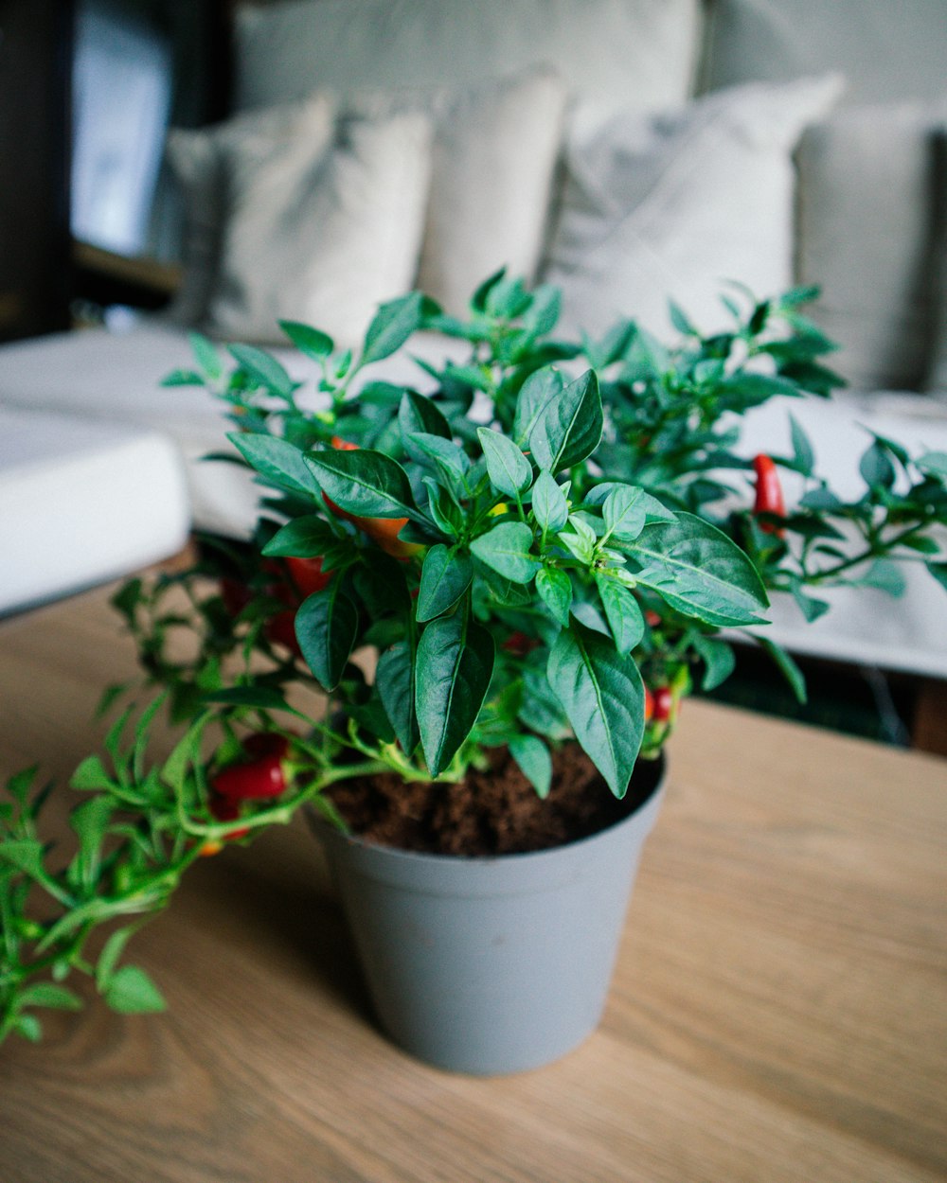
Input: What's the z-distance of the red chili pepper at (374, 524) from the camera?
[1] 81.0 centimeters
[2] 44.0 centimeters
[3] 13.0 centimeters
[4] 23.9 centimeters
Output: 2
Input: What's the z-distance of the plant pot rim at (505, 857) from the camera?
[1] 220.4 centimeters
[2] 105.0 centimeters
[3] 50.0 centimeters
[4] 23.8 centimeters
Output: 3
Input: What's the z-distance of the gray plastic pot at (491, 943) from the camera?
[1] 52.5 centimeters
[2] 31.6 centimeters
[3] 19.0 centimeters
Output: 1
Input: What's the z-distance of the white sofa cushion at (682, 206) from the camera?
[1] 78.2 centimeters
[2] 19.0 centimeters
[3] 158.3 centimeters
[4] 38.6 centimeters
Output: 3
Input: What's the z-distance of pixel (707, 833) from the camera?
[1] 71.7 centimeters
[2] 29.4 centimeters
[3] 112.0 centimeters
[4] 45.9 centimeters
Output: 1
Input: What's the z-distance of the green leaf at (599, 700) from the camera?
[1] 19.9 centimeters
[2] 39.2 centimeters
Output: 2
